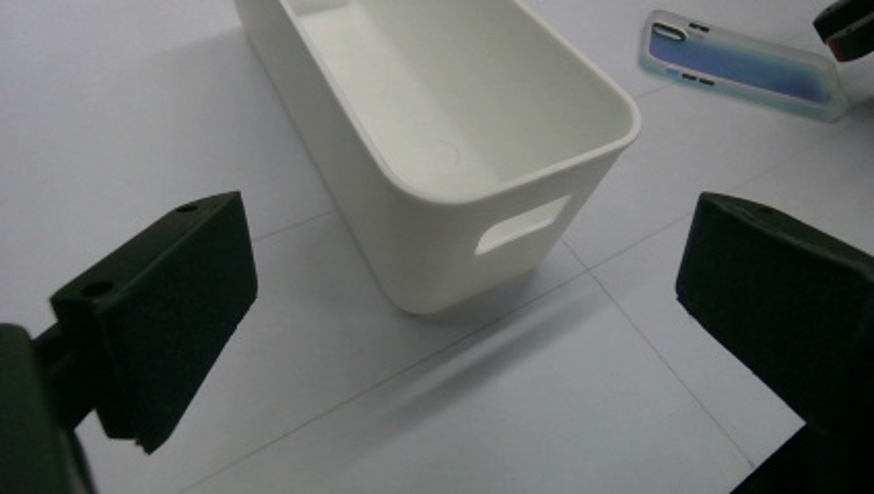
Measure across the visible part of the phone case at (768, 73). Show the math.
Real size ≈ 15.7 cm
Endpoints: (644, 38), (844, 95)
Size in pixels = sqrt((844 - 644)^2 + (95 - 38)^2) = 208 px
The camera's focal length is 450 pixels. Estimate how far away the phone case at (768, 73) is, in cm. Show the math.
Distance from the camera = focal length * real size / size in pixels = 450 * 15.7 / 208 = 34.0 cm
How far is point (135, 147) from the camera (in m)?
0.248
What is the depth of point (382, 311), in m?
0.209
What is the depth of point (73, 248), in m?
0.211
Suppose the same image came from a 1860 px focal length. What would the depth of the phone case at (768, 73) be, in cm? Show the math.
Distance from the camera = focal length * real size / size in pixels = 1860 * 15.7 / 208 = 140.4 cm
